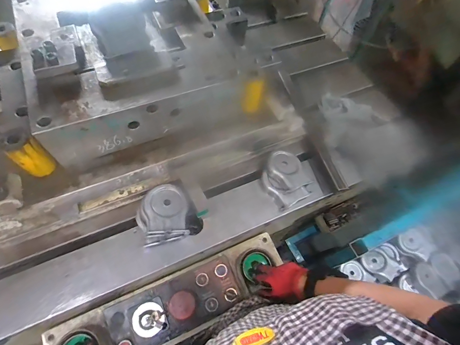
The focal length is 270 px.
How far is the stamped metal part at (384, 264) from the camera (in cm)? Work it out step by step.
Opposite edges: (366, 252), (397, 276)
Actual size ≈ 15.0 cm
Apparent size = √((397 - 366)² + (276 - 252)²) = 39 px
Distance from the camera = focal length · actual size / apparent size = 270 · 15.0 / 39 = 103.8 cm
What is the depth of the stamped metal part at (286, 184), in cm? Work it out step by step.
Opposite edges: (270, 154), (300, 201)
Actual size ≈ 15.0 cm
Apparent size = √((300 - 270)² + (201 - 154)²) = 56 px
Distance from the camera = focal length · actual size / apparent size = 270 · 15.0 / 56 = 72.3 cm
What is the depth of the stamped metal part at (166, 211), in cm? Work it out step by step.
Opposite edges: (162, 184), (162, 243)
Actual size ≈ 13.8 cm
Apparent size = 243 - 184 = 59 px
Distance from the camera = focal length · actual size / apparent size = 270 · 13.8 / 59 = 63.2 cm
